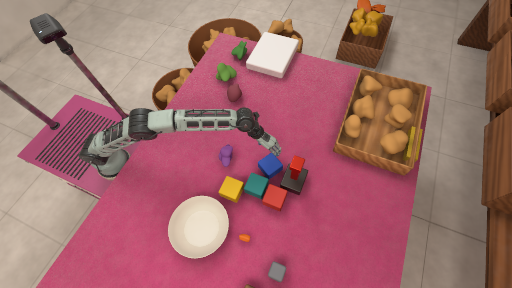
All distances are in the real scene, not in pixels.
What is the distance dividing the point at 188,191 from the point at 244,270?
442mm

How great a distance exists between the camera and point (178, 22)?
10.194 feet

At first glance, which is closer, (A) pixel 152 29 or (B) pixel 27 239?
(B) pixel 27 239

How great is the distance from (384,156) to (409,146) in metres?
0.121

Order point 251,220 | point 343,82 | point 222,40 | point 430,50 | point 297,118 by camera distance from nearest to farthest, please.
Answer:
point 251,220 → point 297,118 → point 343,82 → point 222,40 → point 430,50

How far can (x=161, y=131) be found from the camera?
41.16 inches

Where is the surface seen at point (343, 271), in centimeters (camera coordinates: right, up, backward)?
(35.5, -51.7, -106.0)

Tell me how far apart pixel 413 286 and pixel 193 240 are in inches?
58.57

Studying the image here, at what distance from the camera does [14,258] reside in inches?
74.93

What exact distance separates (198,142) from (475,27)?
2.878m

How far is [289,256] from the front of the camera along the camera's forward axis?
1098 mm

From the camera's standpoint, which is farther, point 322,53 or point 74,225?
point 322,53

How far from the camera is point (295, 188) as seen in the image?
1187 millimetres

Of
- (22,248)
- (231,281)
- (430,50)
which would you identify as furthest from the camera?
(430,50)

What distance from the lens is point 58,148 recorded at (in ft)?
5.269

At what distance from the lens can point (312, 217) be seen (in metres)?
1.170

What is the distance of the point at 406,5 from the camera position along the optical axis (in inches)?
119.69

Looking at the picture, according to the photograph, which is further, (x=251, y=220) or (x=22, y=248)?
(x=22, y=248)

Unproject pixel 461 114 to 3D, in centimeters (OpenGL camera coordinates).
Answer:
(180.2, 25.9, -229.3)

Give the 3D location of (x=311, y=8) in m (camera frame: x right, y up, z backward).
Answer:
(0.659, 1.608, -3.104)

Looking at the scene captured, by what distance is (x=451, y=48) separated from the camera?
2.677 meters

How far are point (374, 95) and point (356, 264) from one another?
2.948ft

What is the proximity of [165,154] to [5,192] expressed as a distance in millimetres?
1818
